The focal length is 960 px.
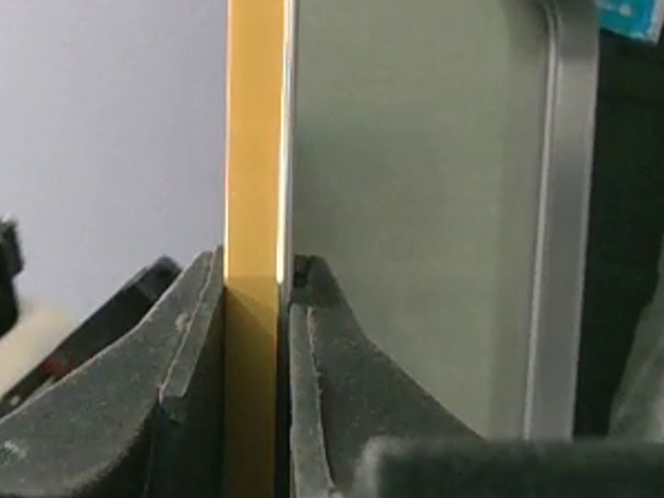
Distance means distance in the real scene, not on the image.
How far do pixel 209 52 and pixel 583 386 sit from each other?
358 millimetres

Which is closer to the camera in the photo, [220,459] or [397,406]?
[397,406]

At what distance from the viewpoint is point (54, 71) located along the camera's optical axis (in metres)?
0.706

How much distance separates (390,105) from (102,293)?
604 mm

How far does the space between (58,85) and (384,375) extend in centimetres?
66.2

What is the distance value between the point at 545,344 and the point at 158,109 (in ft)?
1.703

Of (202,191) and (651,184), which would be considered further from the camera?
(202,191)

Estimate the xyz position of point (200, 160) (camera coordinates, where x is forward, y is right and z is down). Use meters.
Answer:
(0.738, -0.102, -0.069)

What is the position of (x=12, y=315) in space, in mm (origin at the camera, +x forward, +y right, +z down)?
(359, -120, 24)

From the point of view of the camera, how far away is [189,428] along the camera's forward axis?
0.092 meters

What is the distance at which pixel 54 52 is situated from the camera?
702mm

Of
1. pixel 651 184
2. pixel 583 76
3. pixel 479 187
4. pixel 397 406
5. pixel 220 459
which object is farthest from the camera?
pixel 651 184

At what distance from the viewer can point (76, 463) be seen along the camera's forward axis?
2.78 inches

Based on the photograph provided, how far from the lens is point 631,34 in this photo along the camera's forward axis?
0.526 metres

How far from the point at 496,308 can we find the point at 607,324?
38.1 cm

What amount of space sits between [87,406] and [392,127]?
11.1 centimetres

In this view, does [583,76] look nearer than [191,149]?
Yes

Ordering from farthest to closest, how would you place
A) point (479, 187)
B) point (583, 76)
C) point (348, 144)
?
point (583, 76) > point (479, 187) > point (348, 144)

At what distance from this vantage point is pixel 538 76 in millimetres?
246

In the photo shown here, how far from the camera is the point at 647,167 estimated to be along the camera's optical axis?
1.895 feet

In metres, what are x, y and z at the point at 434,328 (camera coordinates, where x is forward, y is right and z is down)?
(0.211, 0.022, 0.017)

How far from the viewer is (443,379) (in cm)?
21.7

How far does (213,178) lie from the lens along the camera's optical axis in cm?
74.2
